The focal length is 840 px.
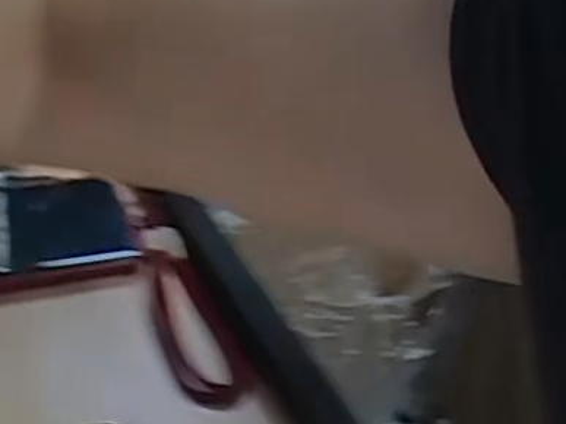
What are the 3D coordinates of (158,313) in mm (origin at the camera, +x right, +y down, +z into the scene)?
(-70, 57, 469)

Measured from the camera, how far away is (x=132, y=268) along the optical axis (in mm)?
484

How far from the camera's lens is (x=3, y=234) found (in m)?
0.559

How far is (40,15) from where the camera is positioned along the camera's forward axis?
10.76 inches

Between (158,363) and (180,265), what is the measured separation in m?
0.070

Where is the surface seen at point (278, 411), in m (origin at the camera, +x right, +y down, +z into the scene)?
(-0.003, 0.100, 0.428)

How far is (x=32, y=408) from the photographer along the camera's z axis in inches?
16.17

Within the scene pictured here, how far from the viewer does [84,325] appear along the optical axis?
45.3 cm

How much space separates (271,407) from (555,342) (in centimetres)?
21.2

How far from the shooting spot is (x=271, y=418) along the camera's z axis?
0.425 metres

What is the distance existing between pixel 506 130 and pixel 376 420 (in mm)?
915

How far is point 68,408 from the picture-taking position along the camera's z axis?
1.364ft

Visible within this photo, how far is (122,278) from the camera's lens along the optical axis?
479 mm

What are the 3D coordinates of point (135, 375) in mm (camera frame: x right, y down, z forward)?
(-77, 85, 435)

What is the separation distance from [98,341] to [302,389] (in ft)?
0.367

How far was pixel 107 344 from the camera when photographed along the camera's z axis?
1.466 feet
